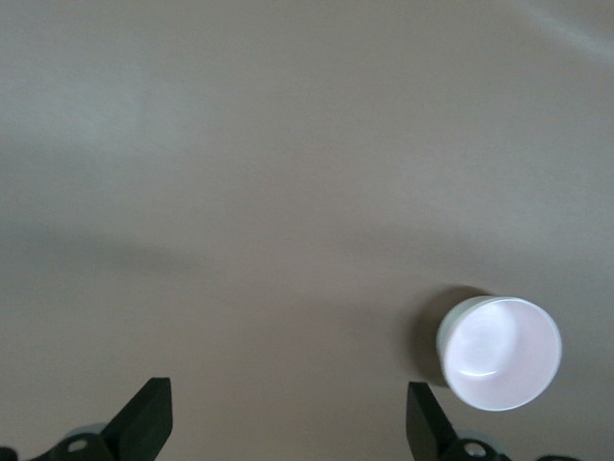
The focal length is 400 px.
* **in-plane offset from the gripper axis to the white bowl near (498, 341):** Right by 8.2 inches; down by 2.2 inches.
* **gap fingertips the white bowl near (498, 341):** 13.3 inches.
